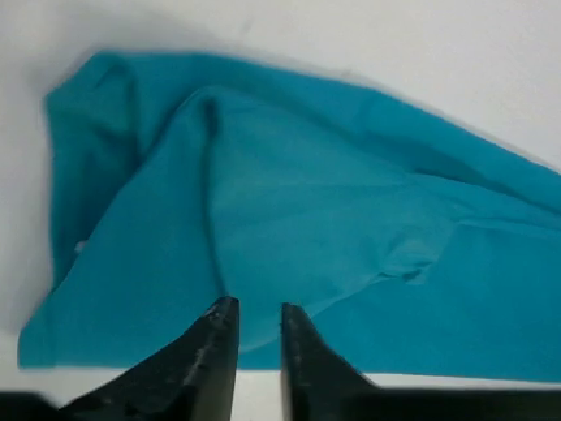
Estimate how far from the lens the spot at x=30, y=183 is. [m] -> around 0.219 metres
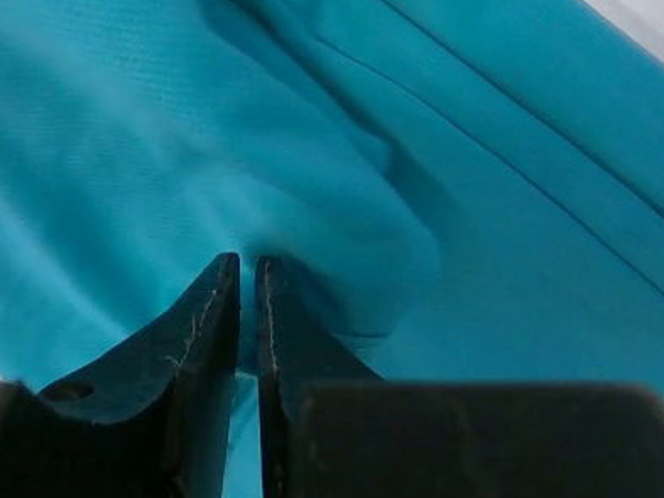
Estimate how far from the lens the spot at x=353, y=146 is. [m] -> around 0.145 metres
